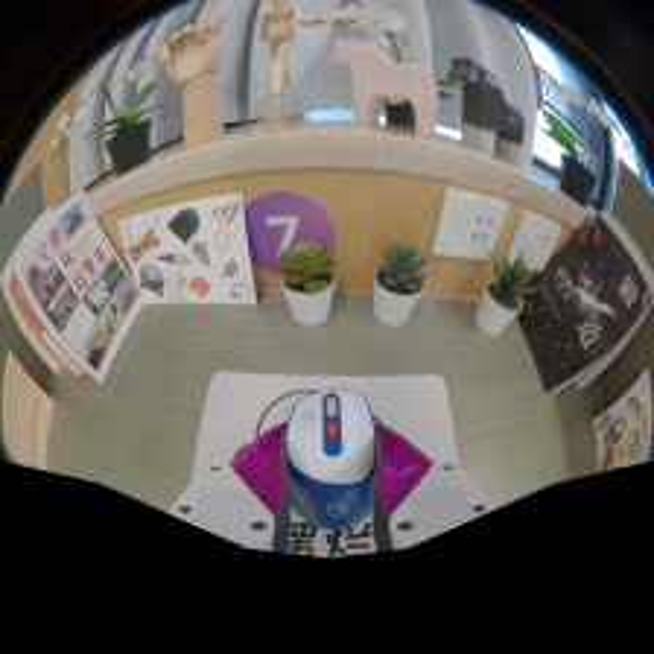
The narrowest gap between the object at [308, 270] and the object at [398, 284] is 45mm.
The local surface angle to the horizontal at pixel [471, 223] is 88°.
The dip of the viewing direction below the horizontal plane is 51°.
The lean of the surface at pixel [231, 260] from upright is 10°.
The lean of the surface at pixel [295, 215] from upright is 3°.
